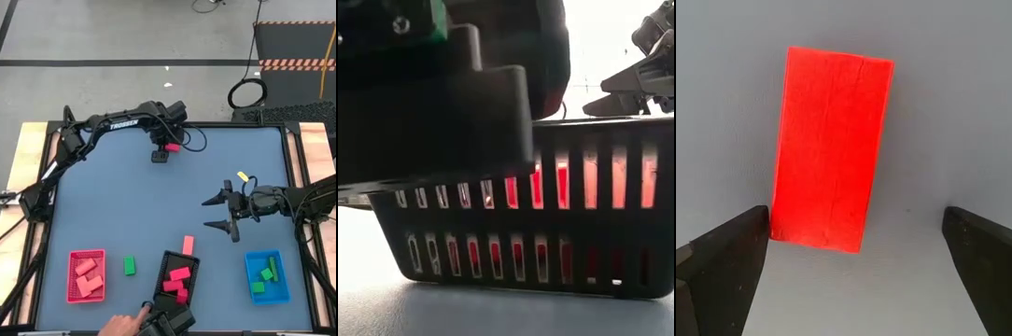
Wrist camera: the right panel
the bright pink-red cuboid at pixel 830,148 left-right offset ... 1.0 cm left
